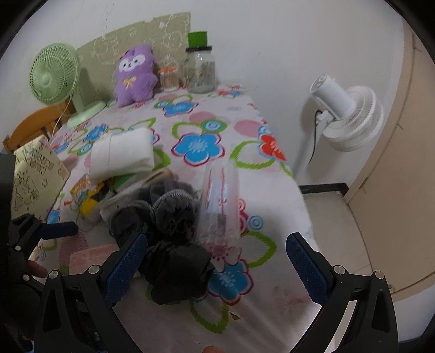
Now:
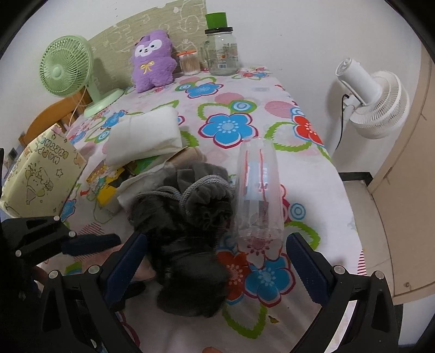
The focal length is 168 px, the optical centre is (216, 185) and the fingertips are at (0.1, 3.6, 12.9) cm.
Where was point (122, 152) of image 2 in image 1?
[103, 168]
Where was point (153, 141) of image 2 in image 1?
[130, 160]
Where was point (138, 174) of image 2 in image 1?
[116, 189]
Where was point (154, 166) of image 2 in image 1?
[131, 184]
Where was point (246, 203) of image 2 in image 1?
[207, 215]
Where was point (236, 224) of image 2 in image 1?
[198, 232]
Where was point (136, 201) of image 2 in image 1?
[115, 214]
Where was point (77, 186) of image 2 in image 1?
[61, 196]
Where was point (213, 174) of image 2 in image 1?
[179, 188]
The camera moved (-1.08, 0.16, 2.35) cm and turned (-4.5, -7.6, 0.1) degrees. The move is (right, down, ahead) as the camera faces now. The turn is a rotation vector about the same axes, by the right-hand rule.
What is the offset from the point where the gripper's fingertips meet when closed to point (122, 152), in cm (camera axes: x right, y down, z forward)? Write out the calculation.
Same point in image 1: (103, 168)
Lens distortion: too large to triangulate
Depth by eye ~ 15.2 cm
Right of the camera ~ -9.7 cm
Down from the camera ~ -3.5 cm
From the fingertips = (right, down, depth) - fingertips = (-9.7, -3.5, 15.2) - (0.1, 3.6, 12.9) = (-9.8, -7.1, 2.3) cm
Between the fingers? no
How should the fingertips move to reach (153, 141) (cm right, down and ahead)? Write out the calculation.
Same point in image 1: (130, 160)
Lens distortion: too large to triangulate
Depth by eye ~ 15.3 cm
Right of the camera ~ -6.2 cm
Down from the camera ~ -4.4 cm
From the fingertips = (right, down, depth) - fingertips = (-6.2, -4.4, 15.3) - (0.1, 3.6, 12.9) = (-6.3, -8.0, 2.4) cm
Between the fingers? no
